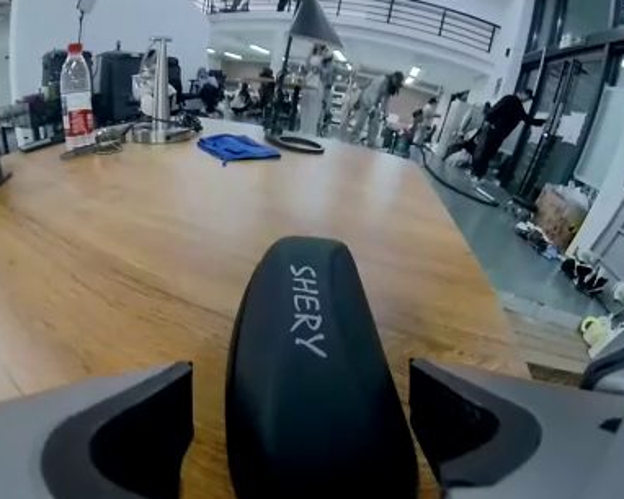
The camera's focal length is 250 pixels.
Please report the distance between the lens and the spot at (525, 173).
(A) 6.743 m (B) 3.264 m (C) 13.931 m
B
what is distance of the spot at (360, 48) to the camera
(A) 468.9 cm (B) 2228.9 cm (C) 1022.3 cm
A
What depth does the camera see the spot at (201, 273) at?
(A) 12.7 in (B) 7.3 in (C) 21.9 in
B
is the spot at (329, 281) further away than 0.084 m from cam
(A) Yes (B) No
A
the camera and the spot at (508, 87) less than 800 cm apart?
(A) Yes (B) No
A
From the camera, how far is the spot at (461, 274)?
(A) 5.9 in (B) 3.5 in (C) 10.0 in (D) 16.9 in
C
